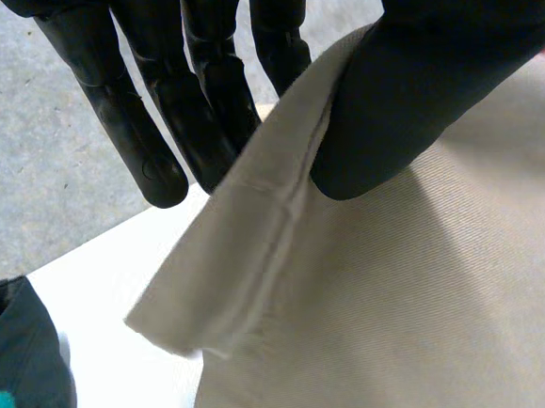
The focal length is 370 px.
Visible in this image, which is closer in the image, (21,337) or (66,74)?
(21,337)

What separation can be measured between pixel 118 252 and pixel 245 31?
447 mm

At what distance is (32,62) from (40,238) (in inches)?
10.85

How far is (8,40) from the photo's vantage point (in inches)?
20.34

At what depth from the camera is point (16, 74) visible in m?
0.531

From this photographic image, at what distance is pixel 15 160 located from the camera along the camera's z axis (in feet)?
1.823

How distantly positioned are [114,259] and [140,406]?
0.946ft

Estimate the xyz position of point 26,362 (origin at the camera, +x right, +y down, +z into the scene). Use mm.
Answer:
(-187, 121, 275)

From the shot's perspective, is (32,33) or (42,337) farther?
(32,33)

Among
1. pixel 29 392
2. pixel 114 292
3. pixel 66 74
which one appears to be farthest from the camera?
pixel 66 74

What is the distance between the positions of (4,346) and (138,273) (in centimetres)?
17.7

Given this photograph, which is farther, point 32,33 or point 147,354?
point 32,33

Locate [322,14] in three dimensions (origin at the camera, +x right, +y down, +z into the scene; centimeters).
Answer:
(9.9, -37.9, 73.2)

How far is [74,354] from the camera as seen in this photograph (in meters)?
0.342

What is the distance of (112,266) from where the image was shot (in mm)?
488

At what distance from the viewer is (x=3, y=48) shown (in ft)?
1.695

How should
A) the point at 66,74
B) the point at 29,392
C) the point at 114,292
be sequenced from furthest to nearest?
the point at 66,74, the point at 114,292, the point at 29,392

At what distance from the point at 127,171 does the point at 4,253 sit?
0.757ft

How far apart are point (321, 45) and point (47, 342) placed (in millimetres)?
687

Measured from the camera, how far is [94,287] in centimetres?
45.4

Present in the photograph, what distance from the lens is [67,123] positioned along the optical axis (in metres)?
0.576

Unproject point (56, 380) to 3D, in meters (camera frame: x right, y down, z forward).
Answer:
(-0.166, 0.136, 0.278)

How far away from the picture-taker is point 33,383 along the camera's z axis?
0.264 m
